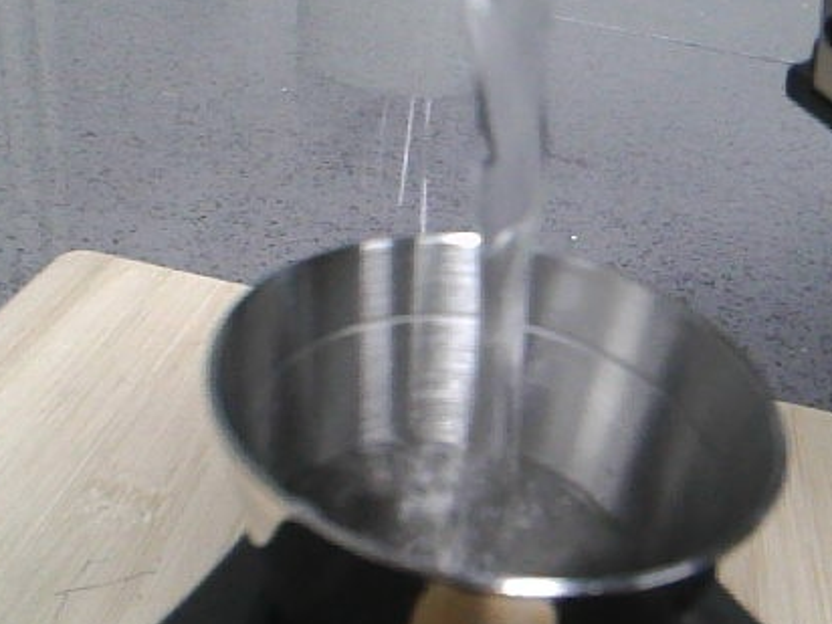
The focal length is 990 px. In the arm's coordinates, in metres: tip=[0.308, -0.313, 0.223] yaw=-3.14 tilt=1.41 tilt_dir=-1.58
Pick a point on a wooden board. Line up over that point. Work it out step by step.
Wooden board: at (39, 503)
Going straight down, the gripper lands at: (456, 555)
Gap right in the image ≈ -0.088 m
Gap up in the image ≈ 0.093 m
Image right, in the arm's axes = (cos(yaw), sin(yaw)) = (cos(-3.14), sin(-3.14)) = (-1.000, -0.002)
Image up, in the arm's axes = (-sin(yaw), cos(yaw)) = (0.002, -1.000)
Move = gap right * image right + gap up * image up = -0.088 * (-1.000, -0.002) + 0.093 * (0.002, -1.000) = (0.088, -0.093) m
New position = tip + move = (0.308, -0.313) + (0.088, -0.093) = (0.396, -0.406) m
Length of the move = sqrt(0.088^2 + (-0.093)^2) = 0.128 m
Lined up already (within 0.02 m)? 0.128 >= 0.02, so no
